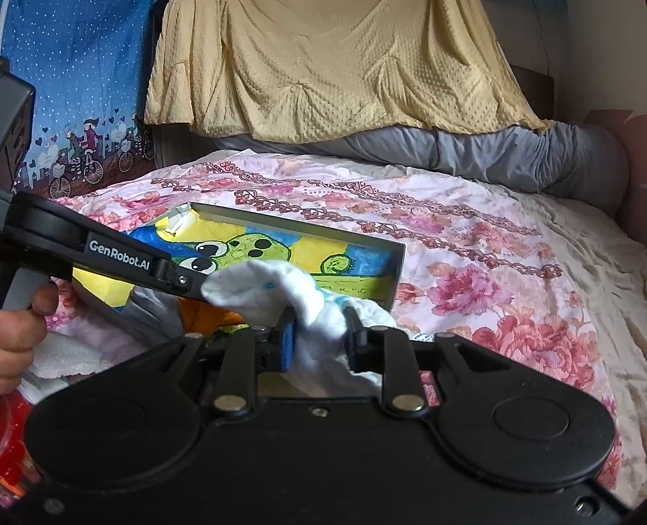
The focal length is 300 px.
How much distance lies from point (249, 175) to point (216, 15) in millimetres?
1003

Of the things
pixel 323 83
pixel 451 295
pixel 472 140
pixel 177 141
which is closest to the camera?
pixel 451 295

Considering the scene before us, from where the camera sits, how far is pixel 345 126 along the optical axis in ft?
2.974

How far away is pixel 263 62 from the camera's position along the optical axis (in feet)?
3.497

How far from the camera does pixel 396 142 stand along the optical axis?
0.869m

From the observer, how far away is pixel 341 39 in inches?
43.68

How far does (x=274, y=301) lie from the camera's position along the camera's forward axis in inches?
5.70

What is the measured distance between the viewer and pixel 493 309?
27.8 cm

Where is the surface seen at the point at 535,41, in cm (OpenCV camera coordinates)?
(112.2, -113.3, 101.7)

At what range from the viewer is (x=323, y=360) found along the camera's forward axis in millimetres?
123

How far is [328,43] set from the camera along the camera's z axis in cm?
111.3

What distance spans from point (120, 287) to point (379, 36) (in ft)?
4.427

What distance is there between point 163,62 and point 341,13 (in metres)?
0.858

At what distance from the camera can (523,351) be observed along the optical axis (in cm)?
22.3

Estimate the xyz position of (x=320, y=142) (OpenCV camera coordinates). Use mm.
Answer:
(-20, -365, 958)

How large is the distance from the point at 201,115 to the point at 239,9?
0.606 m

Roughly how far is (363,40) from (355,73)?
9.57 inches

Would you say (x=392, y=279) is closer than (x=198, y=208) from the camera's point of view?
Yes

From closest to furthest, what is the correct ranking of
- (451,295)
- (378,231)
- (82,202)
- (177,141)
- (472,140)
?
(451,295) < (378,231) < (82,202) < (472,140) < (177,141)

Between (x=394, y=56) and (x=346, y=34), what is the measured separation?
282mm

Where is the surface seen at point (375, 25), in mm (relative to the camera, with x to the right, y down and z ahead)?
(222, -1037, 1080)

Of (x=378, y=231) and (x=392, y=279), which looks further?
(x=378, y=231)

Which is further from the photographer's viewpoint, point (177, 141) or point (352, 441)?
point (177, 141)
